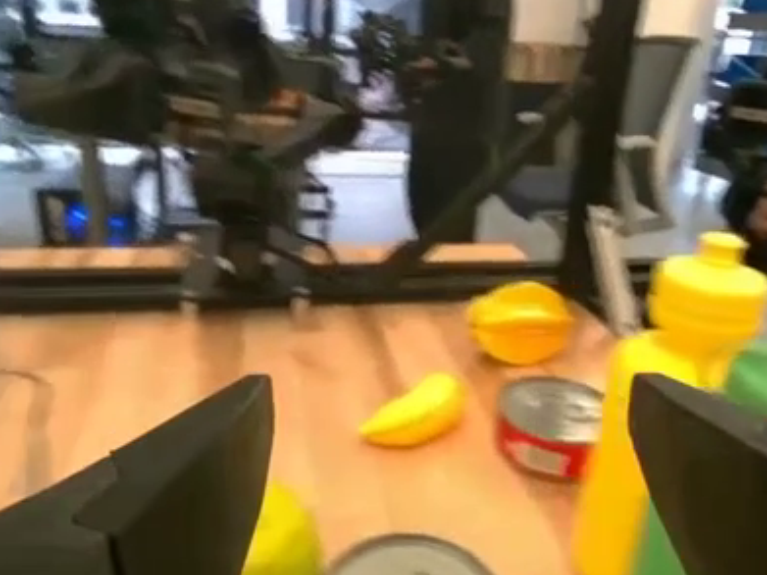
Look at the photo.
How far are the gripper fingertips from the yellow-green apple at (269, 560)? I need it in cm. Return JSON.
=> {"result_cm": 20.0}
For the gripper to line up with the banana at (418, 409), what vertical move in the gripper's own frame is needed? I need it in cm. Return JSON. Use signs: + is up.
=> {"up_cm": -17.6}
How deep is the banana at (418, 409) relative to the fingertips, in the gripper's pointing direction? I need it in cm. Return JSON.
=> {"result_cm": 29.6}
